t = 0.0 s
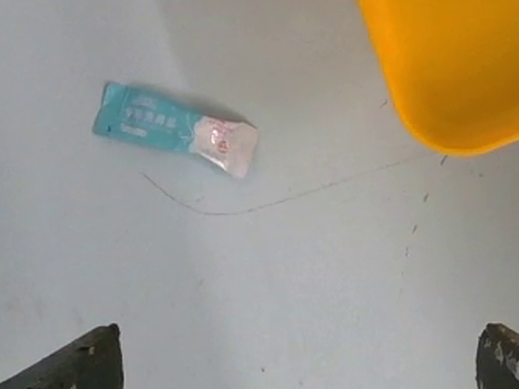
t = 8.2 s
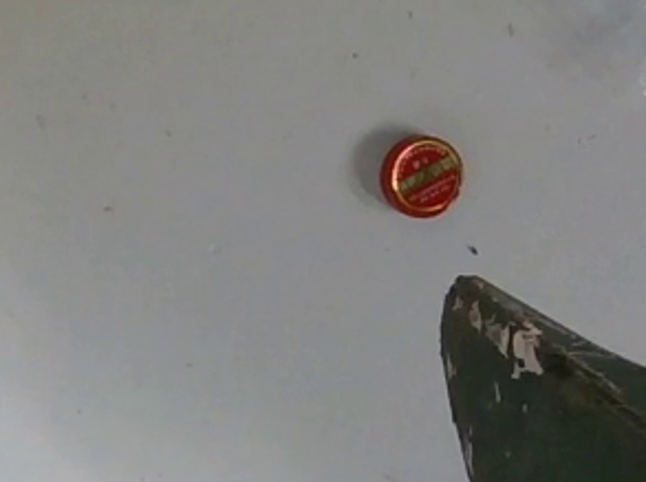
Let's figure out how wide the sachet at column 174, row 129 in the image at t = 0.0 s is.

That'd be about 0.022 m.

